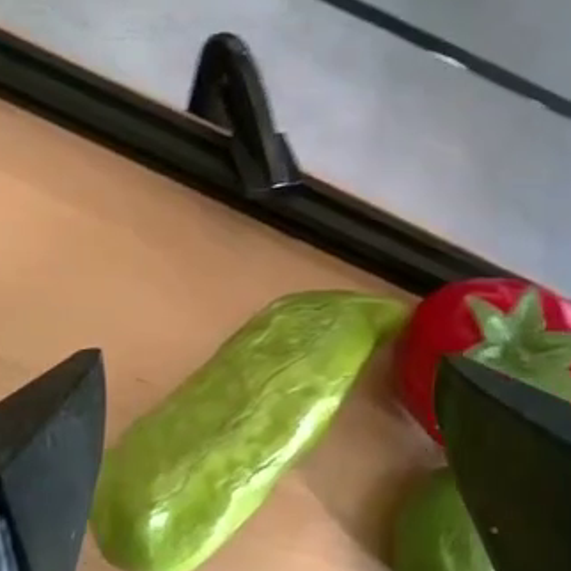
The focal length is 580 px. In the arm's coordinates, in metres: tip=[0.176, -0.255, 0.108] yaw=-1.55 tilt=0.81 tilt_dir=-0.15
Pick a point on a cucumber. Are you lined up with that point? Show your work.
Cucumber: at (238, 422)
Where the gripper would land, going straight down: (215, 449)
Error right in the image ≈ 0.007 m
Error up in the image ≈ 0.009 m
Image right, in the arm's axes = (cos(yaw), sin(yaw)) = (cos(-1.55), sin(-1.55)) = (0.021, -1.000)
Image up, in the arm's axes = (-sin(yaw), cos(yaw)) = (1.000, 0.021)
Move = error right × image right + error up × image up = 0.007 × (0.021, -1.000) + 0.009 × (1.000, 0.021) = (0.009, -0.007) m
New position = tip + move = (0.176, -0.255) + (0.009, -0.007) = (0.185, -0.262) m
Distance to move = √(0.009² + (-0.007)²) = 0.011 m
Lined up (within 0.02 m)? 0.011 < 0.02, so yes
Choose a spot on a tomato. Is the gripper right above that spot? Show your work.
Tomato: at (504, 350)
Where the gripper would land, going straight down: (215, 449)
Error right in the image ≈ 0.097 m
Error up in the image ≈ 0.033 m
Image right, in the arm's axes = (cos(yaw), sin(yaw)) = (cos(-1.55), sin(-1.55)) = (0.021, -1.000)
Image up, in the arm's axes = (-sin(yaw), cos(yaw)) = (1.000, 0.021)
Move = error right × image right + error up × image up = 0.097 × (0.021, -1.000) + 0.033 × (1.000, 0.021) = (0.035, -0.096) m
New position = tip + move = (0.176, -0.255) + (0.035, -0.096) = (0.211, -0.351) m
Distance to move = √(0.035² + (-0.096)²) = 0.102 m
Lined up (within 0.02 m)? 0.102 ≥ 0.02, so no
